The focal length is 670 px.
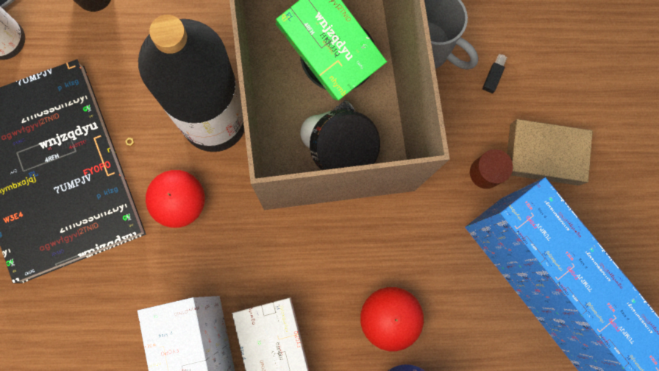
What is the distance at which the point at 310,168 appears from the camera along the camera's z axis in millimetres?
890

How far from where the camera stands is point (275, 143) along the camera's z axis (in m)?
0.893

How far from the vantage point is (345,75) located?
810mm

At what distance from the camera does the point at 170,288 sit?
33.96 inches

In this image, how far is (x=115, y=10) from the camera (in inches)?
36.10

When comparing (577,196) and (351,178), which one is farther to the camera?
(577,196)

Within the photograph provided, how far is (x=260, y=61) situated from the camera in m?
0.910

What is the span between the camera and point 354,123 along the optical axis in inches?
32.56

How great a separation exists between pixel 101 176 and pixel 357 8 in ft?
1.338

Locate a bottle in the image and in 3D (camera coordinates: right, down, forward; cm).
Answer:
(193, 82), at (-13.0, -9.8, 64.3)

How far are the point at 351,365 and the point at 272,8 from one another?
0.486 meters

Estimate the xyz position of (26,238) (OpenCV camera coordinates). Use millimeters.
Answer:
(-377, 65, 839)

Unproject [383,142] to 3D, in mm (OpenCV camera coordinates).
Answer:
(72, -57, 899)

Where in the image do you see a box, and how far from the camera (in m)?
[331, 43], 0.803 m

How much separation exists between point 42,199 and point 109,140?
0.113 metres

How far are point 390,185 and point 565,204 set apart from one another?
0.201 metres

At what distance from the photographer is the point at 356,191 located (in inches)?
32.15

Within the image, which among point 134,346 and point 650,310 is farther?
point 134,346

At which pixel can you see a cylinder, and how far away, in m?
(491,168), 0.853 m

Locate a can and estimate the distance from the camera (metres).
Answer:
[344, 140], 0.826 metres
